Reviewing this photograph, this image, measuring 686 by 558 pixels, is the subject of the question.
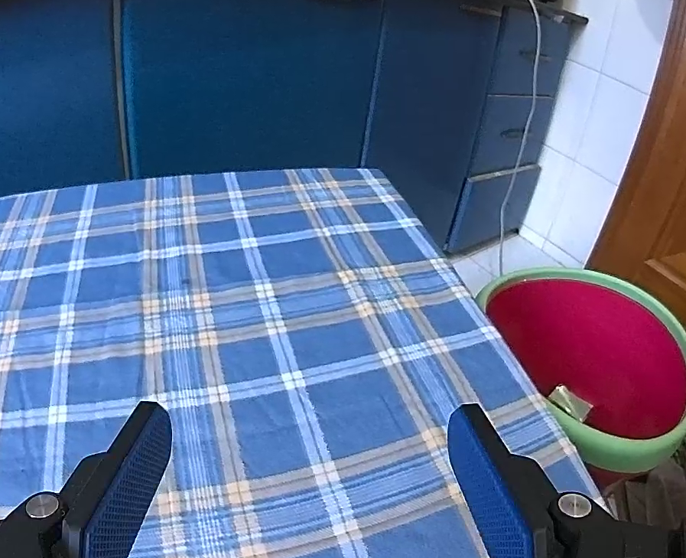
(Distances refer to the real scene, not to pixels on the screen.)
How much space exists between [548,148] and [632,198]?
0.344m

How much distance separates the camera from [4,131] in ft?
1.611

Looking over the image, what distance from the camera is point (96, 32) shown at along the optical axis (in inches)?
19.72

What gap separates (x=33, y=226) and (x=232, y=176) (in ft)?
0.719

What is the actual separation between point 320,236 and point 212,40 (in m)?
0.401

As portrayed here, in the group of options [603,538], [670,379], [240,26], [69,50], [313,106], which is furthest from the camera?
[313,106]

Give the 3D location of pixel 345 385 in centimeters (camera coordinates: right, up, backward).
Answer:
(0.2, -6.7, -29.2)

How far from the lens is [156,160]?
2.197ft

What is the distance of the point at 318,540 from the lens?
0.685 feet

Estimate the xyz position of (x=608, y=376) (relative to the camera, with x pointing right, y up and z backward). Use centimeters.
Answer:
(31.9, -11.5, -49.2)

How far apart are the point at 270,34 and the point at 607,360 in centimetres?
65.8

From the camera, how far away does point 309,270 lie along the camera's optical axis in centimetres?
37.8

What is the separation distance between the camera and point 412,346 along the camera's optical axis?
325mm

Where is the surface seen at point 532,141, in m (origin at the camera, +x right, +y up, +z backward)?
(0.588, 0.422, -1.329)

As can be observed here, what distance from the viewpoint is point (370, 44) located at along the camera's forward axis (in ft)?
2.580

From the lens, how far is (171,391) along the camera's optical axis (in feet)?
0.886

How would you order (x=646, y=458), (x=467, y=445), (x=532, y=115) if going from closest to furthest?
(x=467, y=445), (x=646, y=458), (x=532, y=115)

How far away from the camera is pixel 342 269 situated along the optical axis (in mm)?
385

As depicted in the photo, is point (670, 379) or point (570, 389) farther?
point (570, 389)

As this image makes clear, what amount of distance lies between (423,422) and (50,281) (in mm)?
305

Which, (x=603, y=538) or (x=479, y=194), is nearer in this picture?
(x=603, y=538)

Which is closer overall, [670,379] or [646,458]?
[646,458]

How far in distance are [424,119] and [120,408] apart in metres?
0.903
